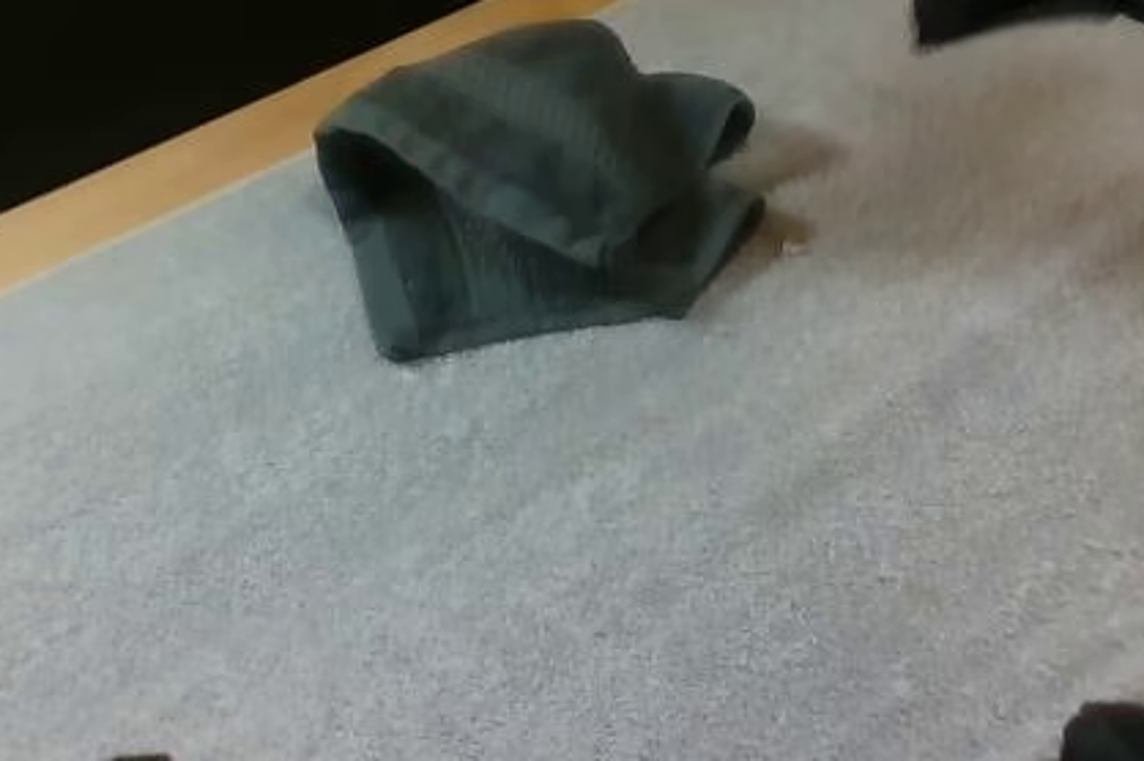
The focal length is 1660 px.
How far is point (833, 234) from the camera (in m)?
0.652
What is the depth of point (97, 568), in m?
0.533
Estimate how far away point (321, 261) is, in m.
0.651
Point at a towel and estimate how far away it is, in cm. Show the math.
Pixel: (521, 190)
Edge pixels: (340, 214), (734, 150)
Size in pixels = √((734 - 340)² + (214 - 150)²) = 399 px
True size ≈ 16.5 cm
Depth = focal length × true size / size in pixels = 1660 × 16.5 / 399 = 68.6 cm
